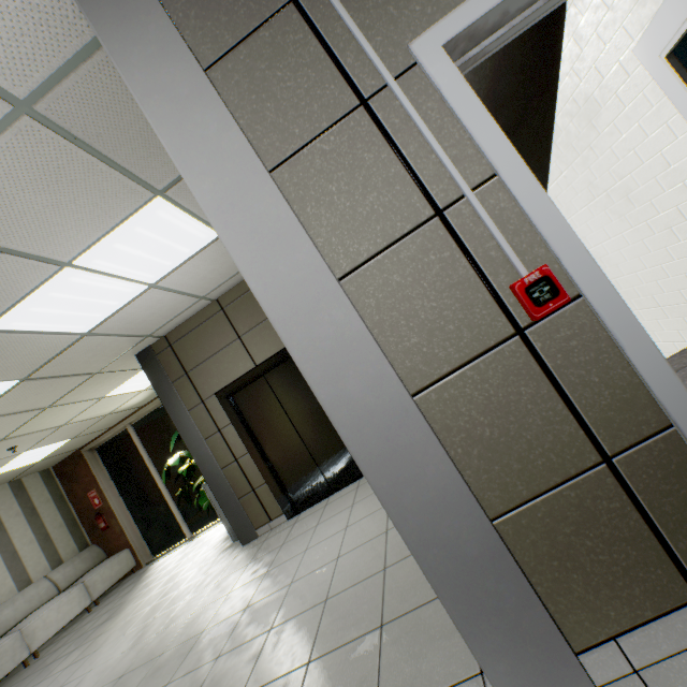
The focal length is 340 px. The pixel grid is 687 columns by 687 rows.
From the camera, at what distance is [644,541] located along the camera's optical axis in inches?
43.9

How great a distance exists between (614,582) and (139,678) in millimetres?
3977

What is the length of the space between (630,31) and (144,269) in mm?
4698

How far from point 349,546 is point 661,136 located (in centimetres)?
451

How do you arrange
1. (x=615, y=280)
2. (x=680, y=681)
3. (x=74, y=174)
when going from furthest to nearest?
(x=615, y=280), (x=74, y=174), (x=680, y=681)

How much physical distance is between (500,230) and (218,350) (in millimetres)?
4618

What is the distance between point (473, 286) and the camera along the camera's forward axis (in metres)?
1.20

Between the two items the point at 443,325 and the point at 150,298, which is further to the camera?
the point at 150,298

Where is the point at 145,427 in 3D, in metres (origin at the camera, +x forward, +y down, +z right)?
(8.48, 2.08, -4.89)

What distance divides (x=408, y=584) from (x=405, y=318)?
1830 millimetres

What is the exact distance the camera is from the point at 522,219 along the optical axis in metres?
1.18

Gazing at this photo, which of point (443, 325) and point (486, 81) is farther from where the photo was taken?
point (486, 81)

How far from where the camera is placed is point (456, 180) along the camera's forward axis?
3.92ft

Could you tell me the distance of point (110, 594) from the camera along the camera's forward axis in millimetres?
7562

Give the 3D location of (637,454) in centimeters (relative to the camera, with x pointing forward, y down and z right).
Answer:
(112, 36, 96)

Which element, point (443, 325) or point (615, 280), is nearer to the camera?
point (443, 325)

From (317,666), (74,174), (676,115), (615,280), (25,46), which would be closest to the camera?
(25,46)

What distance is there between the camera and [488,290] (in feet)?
3.91

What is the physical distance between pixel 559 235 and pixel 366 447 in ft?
3.19

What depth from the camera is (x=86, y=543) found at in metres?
8.38

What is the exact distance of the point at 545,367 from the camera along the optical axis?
116cm

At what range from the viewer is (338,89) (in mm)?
1277

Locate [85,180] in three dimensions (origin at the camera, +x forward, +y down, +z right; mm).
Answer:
(2264, -1072, -1701)
